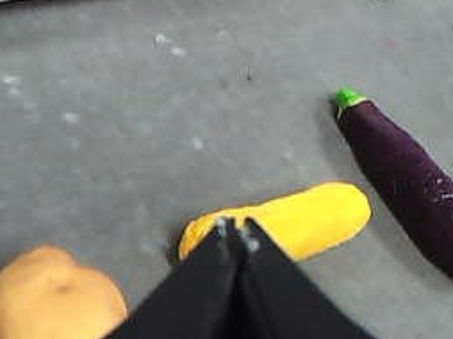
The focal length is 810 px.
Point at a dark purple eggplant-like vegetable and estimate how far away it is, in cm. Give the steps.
Location: (439, 214)
Endpoints: (389, 207), (436, 165)
Apparent size = √((436 − 389)² + (207 − 165)²) = 63 px
True size ≈ 4.1 cm
Distance from the camera = focal length × true size / apparent size = 810 × 4.1 / 63 = 52.7 cm
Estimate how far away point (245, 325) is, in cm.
10.9
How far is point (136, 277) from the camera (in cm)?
43.5
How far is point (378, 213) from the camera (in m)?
0.536
